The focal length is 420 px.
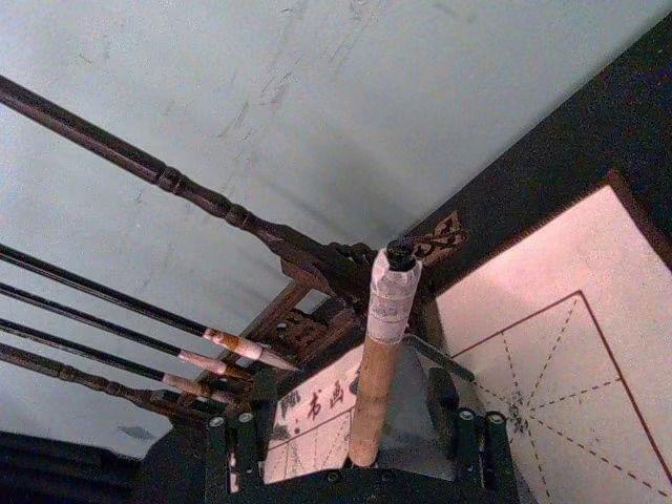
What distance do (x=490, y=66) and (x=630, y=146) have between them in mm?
104

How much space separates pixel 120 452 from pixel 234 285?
2.281ft

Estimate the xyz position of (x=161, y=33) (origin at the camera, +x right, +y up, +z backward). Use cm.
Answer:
(-11.5, 14.6, -27.3)

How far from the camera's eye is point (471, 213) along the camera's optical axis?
0.323 metres

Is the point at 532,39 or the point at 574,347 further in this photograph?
the point at 532,39

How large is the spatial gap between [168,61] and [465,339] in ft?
0.912

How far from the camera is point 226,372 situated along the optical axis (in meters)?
0.332

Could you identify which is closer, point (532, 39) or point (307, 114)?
point (532, 39)

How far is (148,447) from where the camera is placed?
88.1 cm

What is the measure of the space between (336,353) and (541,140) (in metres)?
0.251

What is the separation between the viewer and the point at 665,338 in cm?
17.6

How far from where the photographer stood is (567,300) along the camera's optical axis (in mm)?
221

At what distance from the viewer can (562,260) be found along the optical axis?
234 mm

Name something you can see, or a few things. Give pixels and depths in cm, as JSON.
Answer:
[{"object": "handle", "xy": [378, 357], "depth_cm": 14.7}]

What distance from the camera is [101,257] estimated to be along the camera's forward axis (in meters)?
0.440

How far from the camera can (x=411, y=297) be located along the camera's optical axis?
0.430 ft

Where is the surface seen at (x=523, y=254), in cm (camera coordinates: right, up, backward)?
(11.9, -0.1, -25.9)

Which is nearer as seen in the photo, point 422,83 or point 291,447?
point 422,83
